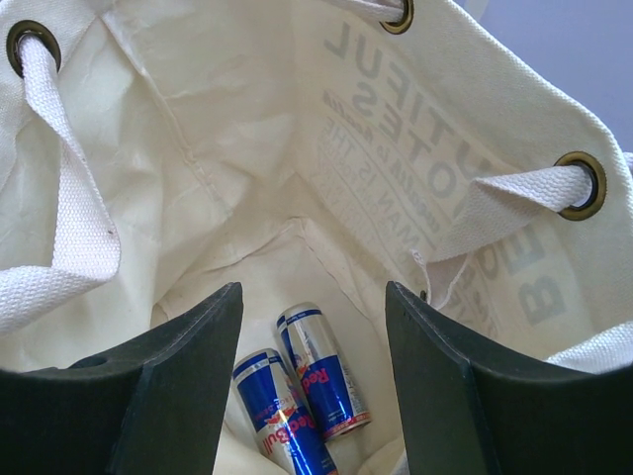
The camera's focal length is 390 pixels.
| the surface at (28, 279)-the cans at (302, 391) closer to camera | The surface at (28, 279). |
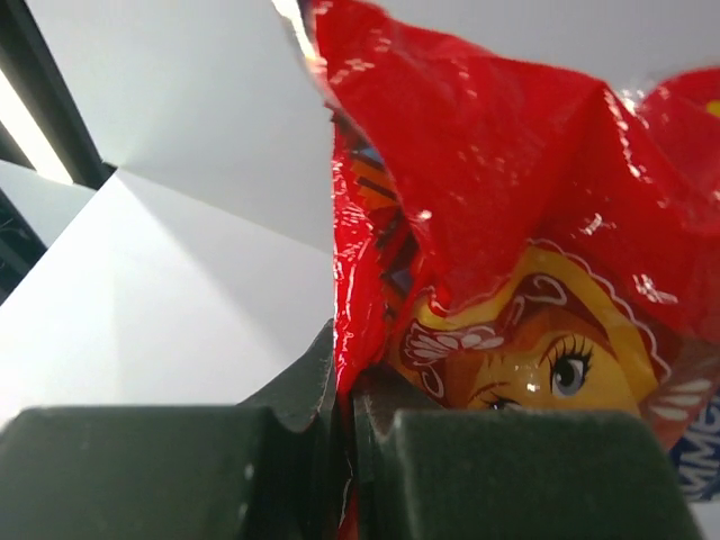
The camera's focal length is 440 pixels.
| the packet at (506, 225)-the surface at (51, 362) closer to camera | The packet at (506, 225). |
